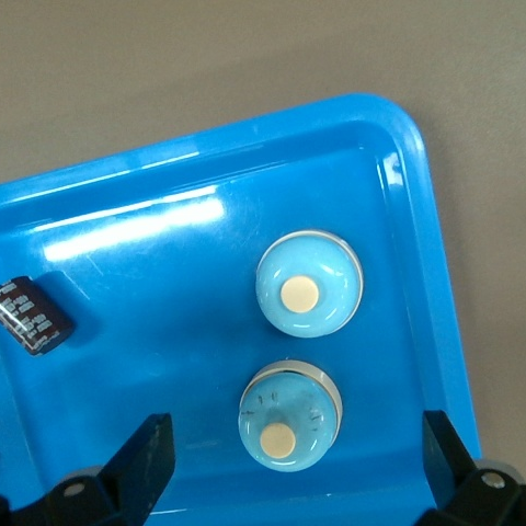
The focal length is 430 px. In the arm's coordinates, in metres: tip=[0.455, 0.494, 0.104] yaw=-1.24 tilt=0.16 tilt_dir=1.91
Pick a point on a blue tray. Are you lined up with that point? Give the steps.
Blue tray: at (146, 240)
Spot straight below the gripper: (332, 341)
Offset right in the picture ≈ -0.120 m
Offset up in the picture ≈ 0.064 m
Picture right, in the arm's axes = (cos(yaw), sin(yaw)) = (cos(-1.24), sin(-1.24)) = (0.325, -0.946)
Picture up, in the arm's axes = (-sin(yaw), cos(yaw)) = (0.946, 0.325)
Move = offset right · picture right + offset up · picture up = -0.120 · (0.325, -0.946) + 0.064 · (0.946, 0.325) = (0.022, 0.134) m
Target = tip + move = (0.455, 0.494) + (0.022, 0.134) = (0.477, 0.628) m
Length of the move = √(0.022² + 0.134²) = 0.136 m
Lined up (within 0.02 m)? 0.136 ≥ 0.02, so no
